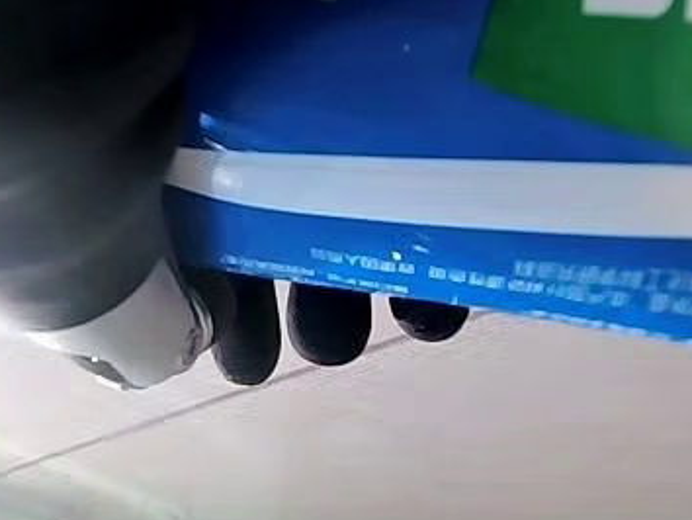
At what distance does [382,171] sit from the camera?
83mm

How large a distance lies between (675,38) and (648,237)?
0.070ft

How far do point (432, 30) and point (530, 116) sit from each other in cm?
1.6

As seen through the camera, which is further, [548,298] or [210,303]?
[210,303]

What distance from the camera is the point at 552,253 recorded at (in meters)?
0.076

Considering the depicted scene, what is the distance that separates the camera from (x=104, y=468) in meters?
0.962

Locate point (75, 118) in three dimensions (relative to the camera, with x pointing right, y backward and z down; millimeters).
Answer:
(-30, -67, -16)

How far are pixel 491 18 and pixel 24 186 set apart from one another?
5.8 centimetres

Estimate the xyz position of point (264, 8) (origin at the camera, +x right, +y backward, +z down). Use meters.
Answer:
(-0.011, -0.086, -0.034)

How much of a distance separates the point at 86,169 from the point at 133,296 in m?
0.026

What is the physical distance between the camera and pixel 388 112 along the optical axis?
8.2cm

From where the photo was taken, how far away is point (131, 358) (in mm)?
99

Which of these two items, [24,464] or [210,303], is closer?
[210,303]

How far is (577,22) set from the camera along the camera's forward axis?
0.242 ft

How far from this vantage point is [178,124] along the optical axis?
3.41 inches

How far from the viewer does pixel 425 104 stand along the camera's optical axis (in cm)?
8.0

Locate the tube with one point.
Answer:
(573, 210)

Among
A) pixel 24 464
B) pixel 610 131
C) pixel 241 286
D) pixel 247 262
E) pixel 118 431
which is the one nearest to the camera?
pixel 610 131
